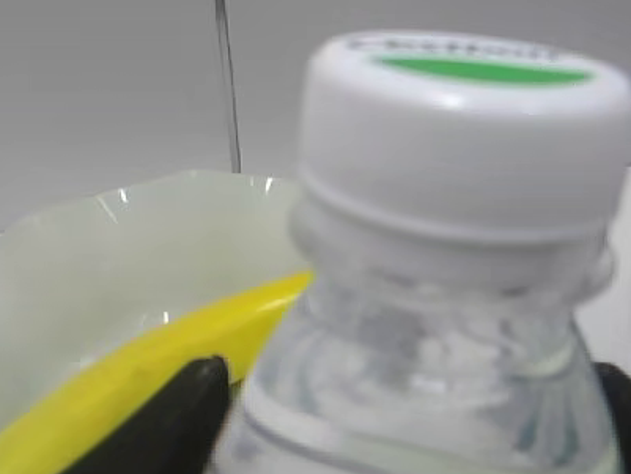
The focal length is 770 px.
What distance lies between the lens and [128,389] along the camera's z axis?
0.921 ft

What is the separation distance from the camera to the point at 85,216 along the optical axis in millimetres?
355

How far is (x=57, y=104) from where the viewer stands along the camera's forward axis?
0.399 meters

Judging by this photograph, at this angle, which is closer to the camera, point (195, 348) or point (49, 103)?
point (195, 348)

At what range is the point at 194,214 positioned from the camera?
367 millimetres

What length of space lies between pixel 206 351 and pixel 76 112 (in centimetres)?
16.5

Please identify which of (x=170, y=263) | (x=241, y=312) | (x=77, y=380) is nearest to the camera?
(x=77, y=380)

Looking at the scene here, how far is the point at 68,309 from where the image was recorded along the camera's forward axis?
1.135 feet

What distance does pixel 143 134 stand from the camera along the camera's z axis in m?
0.416

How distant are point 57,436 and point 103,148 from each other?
19.7cm

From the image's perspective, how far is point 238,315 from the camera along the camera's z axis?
317 mm

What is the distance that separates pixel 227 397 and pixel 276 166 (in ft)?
1.093

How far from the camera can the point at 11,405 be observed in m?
0.315

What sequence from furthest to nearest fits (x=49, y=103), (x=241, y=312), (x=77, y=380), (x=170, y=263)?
(x=49, y=103) → (x=170, y=263) → (x=241, y=312) → (x=77, y=380)

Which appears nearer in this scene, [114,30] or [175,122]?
[114,30]

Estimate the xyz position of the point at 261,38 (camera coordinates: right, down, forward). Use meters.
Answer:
(-0.027, -0.101, 0.394)

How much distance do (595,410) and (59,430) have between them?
200 millimetres

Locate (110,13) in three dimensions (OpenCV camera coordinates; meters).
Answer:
(-0.097, -0.106, 0.376)

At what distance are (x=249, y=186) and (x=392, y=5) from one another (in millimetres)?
121

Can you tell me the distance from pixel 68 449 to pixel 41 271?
106mm

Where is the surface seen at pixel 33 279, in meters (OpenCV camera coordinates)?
(-0.117, 0.017, 0.338)

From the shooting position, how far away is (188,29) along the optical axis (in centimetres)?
38.6

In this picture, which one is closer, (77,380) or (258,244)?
(77,380)
